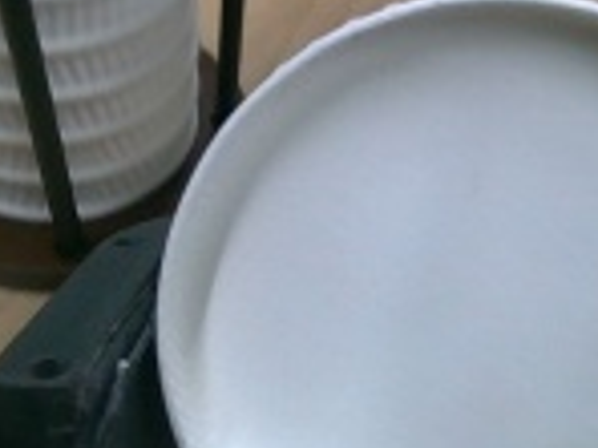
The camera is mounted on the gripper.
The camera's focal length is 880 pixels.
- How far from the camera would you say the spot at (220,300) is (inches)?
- roughly 3.1 inches
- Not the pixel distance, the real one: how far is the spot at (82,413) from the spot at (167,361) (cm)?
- roughly 0.9 centimeters
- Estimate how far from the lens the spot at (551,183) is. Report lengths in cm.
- roughly 7.2 centimeters
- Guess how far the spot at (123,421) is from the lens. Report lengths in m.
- roughly 0.075 meters
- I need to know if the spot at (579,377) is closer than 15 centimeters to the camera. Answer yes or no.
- yes
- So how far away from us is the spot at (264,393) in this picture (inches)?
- roughly 3.1 inches
